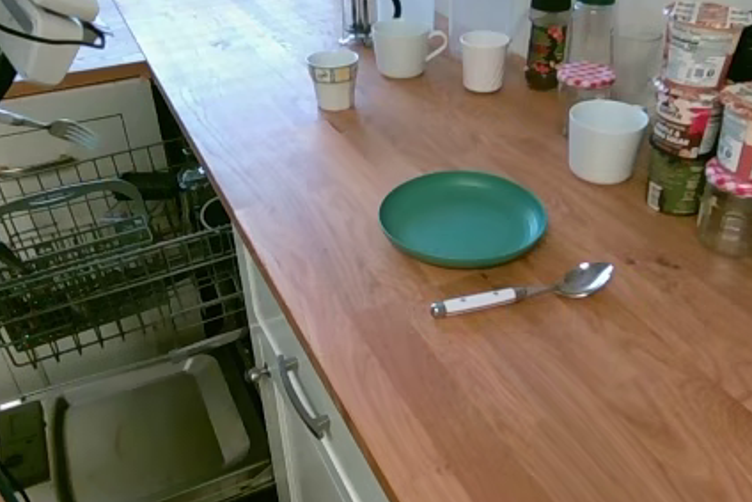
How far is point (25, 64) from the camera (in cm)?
71.7
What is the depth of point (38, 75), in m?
0.727
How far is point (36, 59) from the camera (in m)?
0.717
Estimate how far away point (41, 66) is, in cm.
72.4
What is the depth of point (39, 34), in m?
0.707
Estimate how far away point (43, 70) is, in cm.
72.8
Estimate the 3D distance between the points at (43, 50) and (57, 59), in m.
0.017
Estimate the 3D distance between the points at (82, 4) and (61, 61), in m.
0.064
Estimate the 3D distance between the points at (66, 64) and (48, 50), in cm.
2.5
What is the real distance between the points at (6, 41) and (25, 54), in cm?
4.9
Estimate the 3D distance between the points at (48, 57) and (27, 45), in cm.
2.5
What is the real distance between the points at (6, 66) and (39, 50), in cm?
9.5
